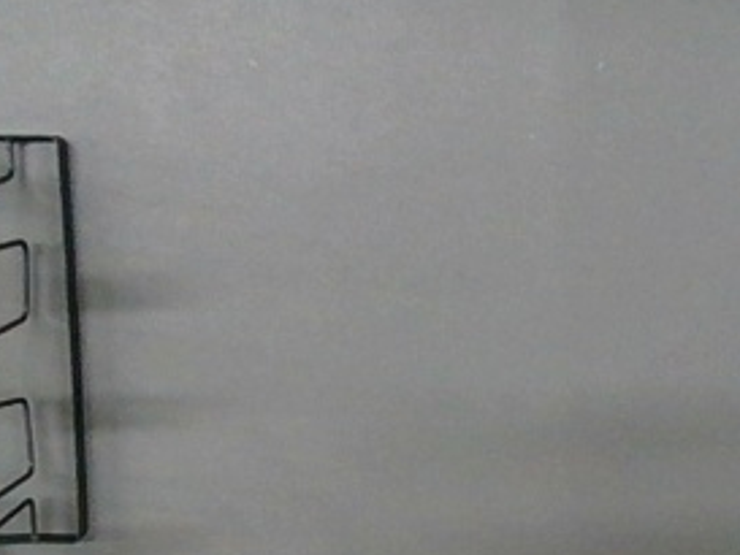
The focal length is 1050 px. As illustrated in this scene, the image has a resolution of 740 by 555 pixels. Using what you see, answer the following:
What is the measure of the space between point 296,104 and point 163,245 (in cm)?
10.5

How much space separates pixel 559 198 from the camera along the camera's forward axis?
1.861 feet

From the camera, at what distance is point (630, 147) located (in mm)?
562

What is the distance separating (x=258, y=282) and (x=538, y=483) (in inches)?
7.55

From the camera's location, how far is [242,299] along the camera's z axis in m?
0.584

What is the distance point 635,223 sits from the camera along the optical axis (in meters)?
0.566

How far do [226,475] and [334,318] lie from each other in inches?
4.32

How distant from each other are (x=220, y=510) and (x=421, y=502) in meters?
0.115

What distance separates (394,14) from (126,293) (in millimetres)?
208

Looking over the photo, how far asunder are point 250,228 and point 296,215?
0.086 ft

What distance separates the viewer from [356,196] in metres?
0.574

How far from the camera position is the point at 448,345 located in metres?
0.579

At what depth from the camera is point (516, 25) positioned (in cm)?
56.0

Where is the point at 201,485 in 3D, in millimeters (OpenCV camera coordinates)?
(-95, 119, 596)

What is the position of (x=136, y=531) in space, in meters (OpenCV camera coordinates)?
(-0.133, 0.147, 0.601)

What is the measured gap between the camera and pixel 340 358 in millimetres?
583

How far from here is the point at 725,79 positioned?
555mm

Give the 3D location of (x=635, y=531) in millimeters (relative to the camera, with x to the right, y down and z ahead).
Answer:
(152, 146, 582)
